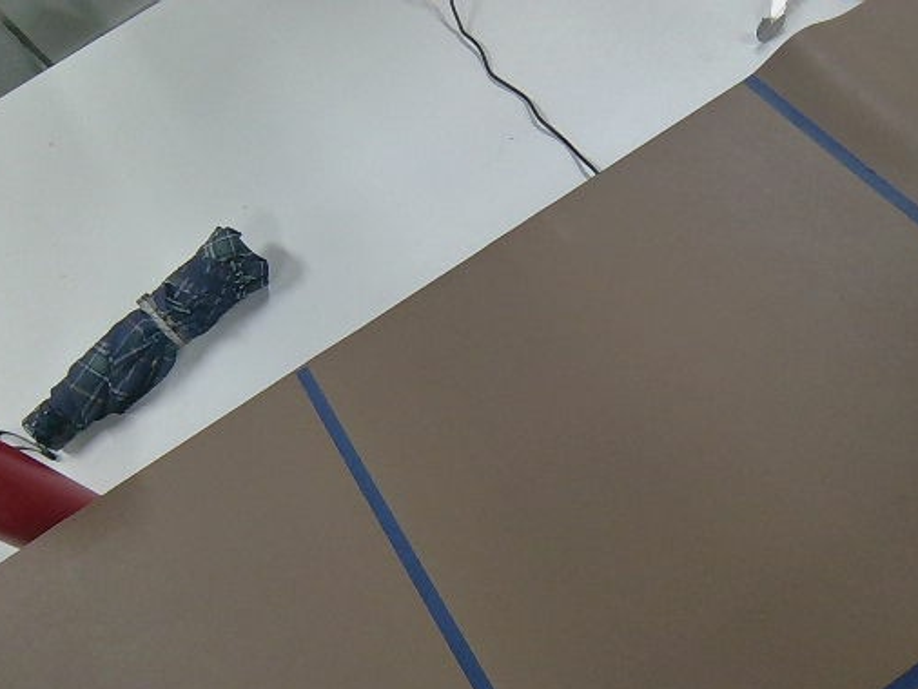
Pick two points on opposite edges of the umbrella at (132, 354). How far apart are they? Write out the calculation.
Physical span ~ 24.6 cm
Edge pixels: (39, 441), (249, 248)
Span in the image = sqrt((249 - 39)**2 + (441 - 248)**2) = 285 px
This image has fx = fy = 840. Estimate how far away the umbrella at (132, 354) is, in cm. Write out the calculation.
Depth = focal length * physical span / span in the image = 840 * 24.6 / 285 = 72.5 cm
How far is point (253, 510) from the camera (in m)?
0.566
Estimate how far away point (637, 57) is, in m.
0.823
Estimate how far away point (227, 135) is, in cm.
89.0
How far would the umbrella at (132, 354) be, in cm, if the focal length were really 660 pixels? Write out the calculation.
Depth = focal length * physical span / span in the image = 660 * 24.6 / 285 = 57.0 cm
